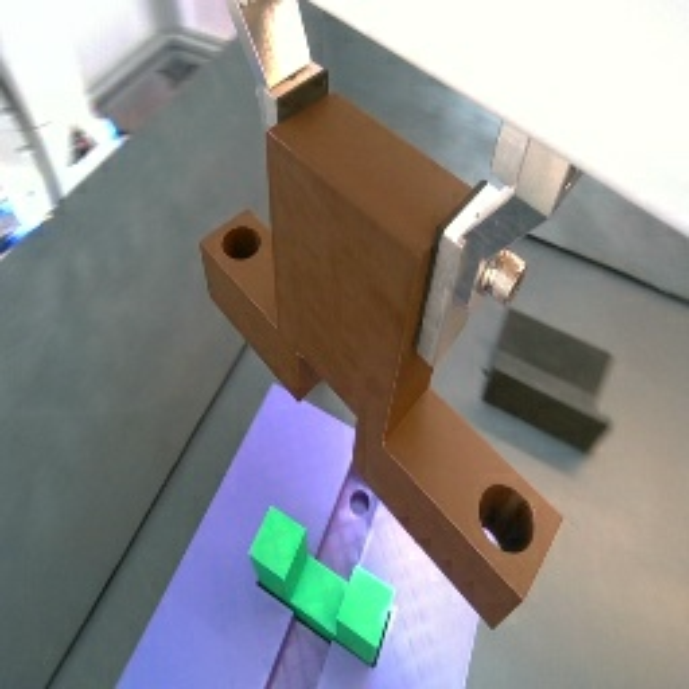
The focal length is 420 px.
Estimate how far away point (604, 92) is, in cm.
6.1
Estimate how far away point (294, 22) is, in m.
0.14
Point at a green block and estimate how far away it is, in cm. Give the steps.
Position in the image: (367, 604)
Edge pixels: (343, 608), (387, 622)
Size in pixels = √((387 − 343)² + (622 − 608)²) = 46 px
Physical size ≈ 2.9 cm
Distance = focal length × physical size / size in pixels = 420 × 2.9 / 46 = 26.5 cm
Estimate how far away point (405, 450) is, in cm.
16.7
